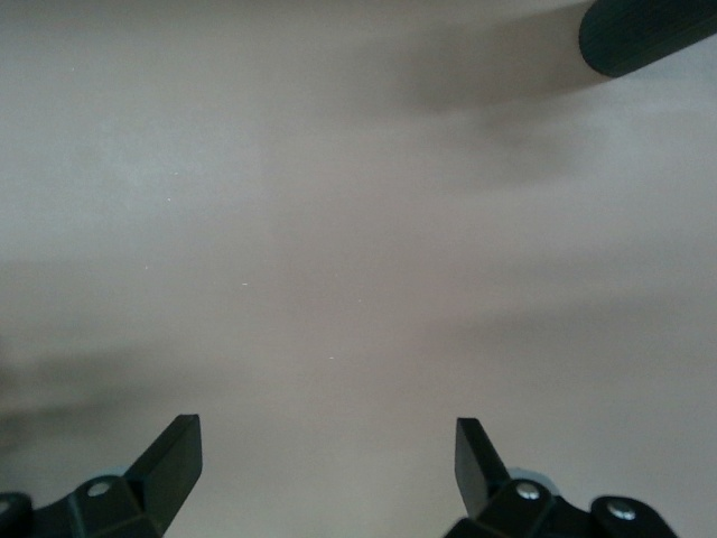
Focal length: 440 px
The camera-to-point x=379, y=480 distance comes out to 622 mm.
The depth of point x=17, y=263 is 570 mm.
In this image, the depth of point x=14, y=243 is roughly 566 mm.
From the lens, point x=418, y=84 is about 527 mm away.
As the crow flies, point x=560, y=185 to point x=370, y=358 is 333 mm.
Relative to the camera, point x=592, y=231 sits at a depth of 556 mm.
